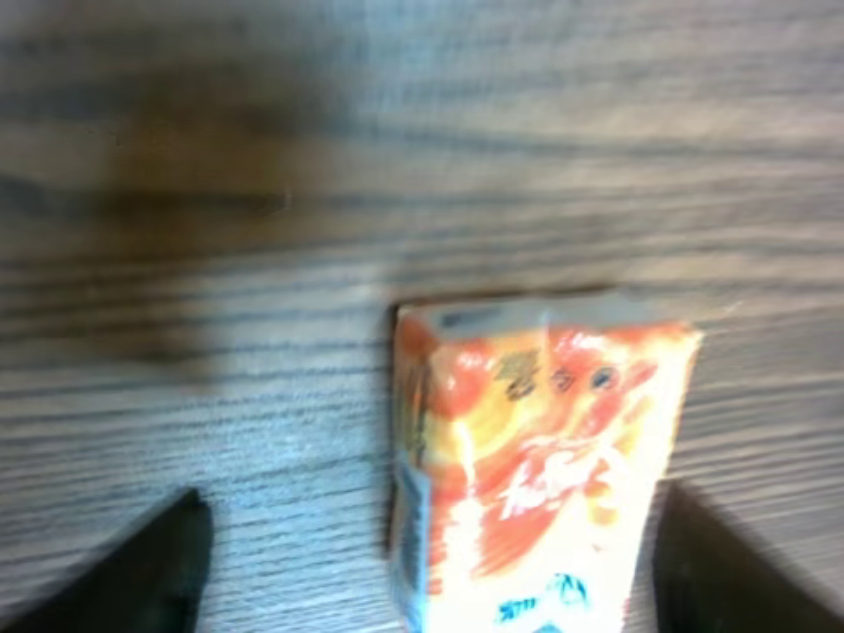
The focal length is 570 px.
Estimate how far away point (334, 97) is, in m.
0.099
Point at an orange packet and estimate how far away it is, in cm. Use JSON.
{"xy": [538, 378], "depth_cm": 10.2}
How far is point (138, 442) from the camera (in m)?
0.114
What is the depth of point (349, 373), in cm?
12.0
